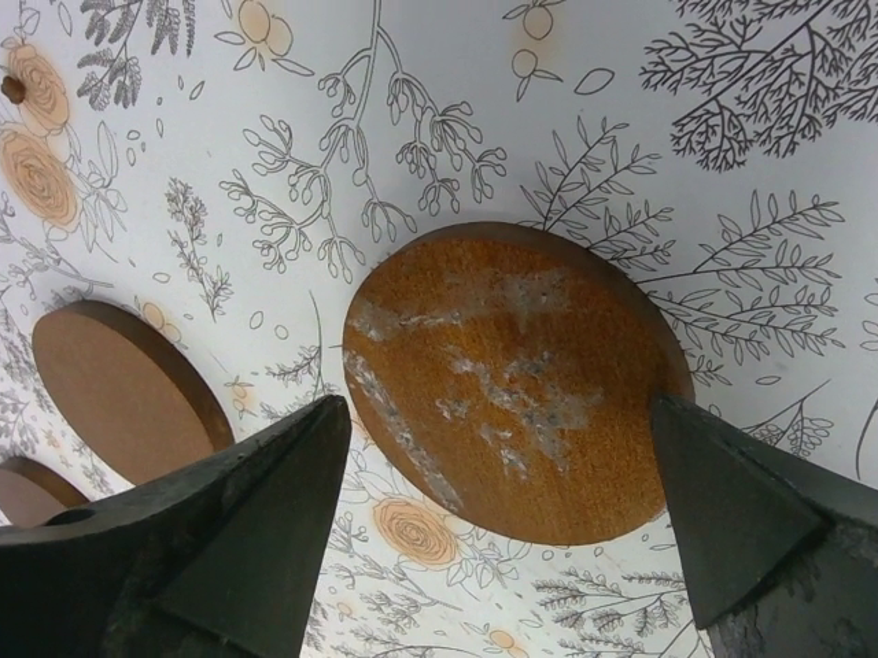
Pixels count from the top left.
Prompt: If the glossy brown coaster seen at (33, 494) slid sideways at a constant speed, which way, right or left, would get it out of the photo sooner? Answer in JSON.
Response: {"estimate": "left"}

Prompt: Swinging the camera left or right: which one points it more away from the glossy brown coaster seen at (33, 494)? Answer in JSON.
Response: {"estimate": "right"}

